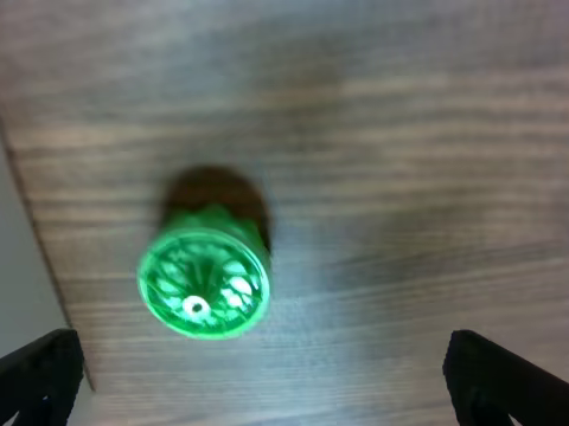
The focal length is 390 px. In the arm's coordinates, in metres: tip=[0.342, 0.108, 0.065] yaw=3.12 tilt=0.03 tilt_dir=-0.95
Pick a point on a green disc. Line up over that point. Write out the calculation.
Green disc: pixel (204, 273)
Going straight down, the gripper lands at: (260, 250)
Gap right in the picture ~ -0.021 m
Gap up in the picture ~ -0.008 m
Picture right, in the arm's axes = (cos(yaw), sin(yaw)) = (cos(3.12), sin(3.12)) = (-1.000, 0.022)
Picture up, in the arm's axes = (-sin(yaw), cos(yaw)) = (-0.022, -1.000)
Move = gap right * picture right + gap up * picture up = -0.021 * (-1.000, 0.022) + (-0.008) * (-0.022, -1.000) = (0.021, 0.008) m
Target = tip + move = (0.342, 0.108) + (0.021, 0.008) = (0.363, 0.116) m
Length of the move = sqrt(0.021**2 + 0.008**2) = 0.022 m
Already lined up (within 0.02 m)? 0.022 >= 0.02, so no
